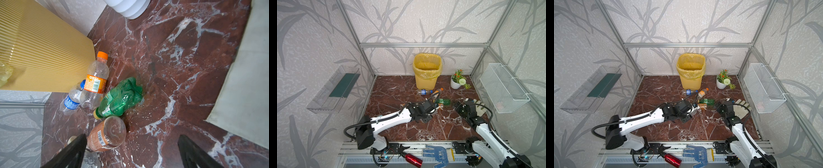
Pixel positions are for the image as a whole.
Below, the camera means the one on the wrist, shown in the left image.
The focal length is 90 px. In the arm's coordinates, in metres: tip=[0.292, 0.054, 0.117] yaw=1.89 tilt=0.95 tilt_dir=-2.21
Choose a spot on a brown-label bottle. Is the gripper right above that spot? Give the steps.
Brown-label bottle: at (107, 134)
Going straight down, the gripper lands at: (166, 125)
Error right in the picture ~ -0.092 m
Error up in the picture ~ -0.014 m
Picture right, in the arm's axes = (cos(yaw), sin(yaw)) = (cos(1.89), sin(1.89)) = (-0.314, 0.949)
Picture up, in the arm's axes = (-sin(yaw), cos(yaw)) = (-0.949, -0.314)
Move = error right * picture right + error up * picture up = -0.092 * (-0.314, 0.949) + (-0.014) * (-0.949, -0.314) = (0.042, -0.083) m
Goal = tip + move = (0.292, 0.054) + (0.042, -0.083) = (0.334, -0.029) m
Distance to move = sqrt(0.042**2 + (-0.083)**2) = 0.093 m
Lined up (within 0.02 m)? 0.093 >= 0.02, so no
